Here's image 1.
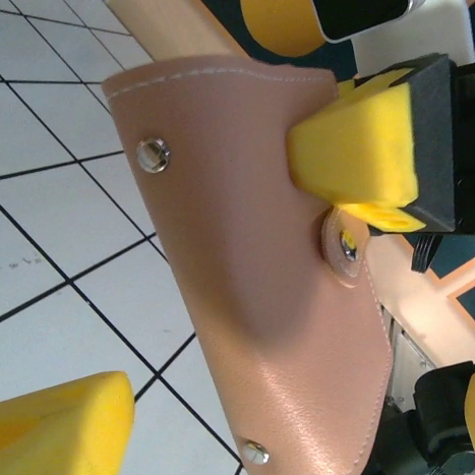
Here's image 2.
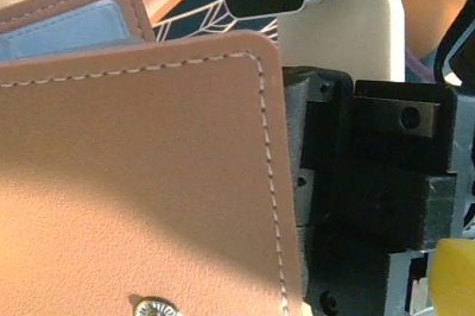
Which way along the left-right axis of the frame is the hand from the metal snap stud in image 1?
right

